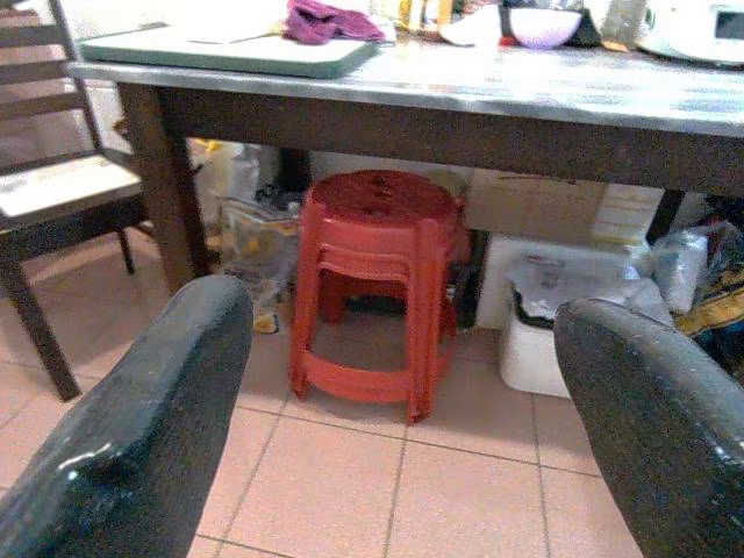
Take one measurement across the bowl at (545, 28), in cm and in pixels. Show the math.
True size ≈ 13.1 cm
Endpoints: (512, 28), (577, 28)
Apparent size = 577 - 512 = 65 px
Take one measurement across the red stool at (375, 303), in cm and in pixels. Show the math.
True size ≈ 49.8 cm
Endpoints: (368, 401), (386, 171)
Apparent size = √((386 - 368)² + (401 - 171)²) = 231 px
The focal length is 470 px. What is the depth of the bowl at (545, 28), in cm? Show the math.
Depth = focal length · true size / apparent size = 470 · 13.1 / 65 = 94.7 cm
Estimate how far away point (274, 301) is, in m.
1.234
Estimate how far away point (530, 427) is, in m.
1.080
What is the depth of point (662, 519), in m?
0.068
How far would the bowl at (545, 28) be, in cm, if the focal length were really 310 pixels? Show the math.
Depth = focal length · true size / apparent size = 310 · 13.1 / 65 = 62.5 cm
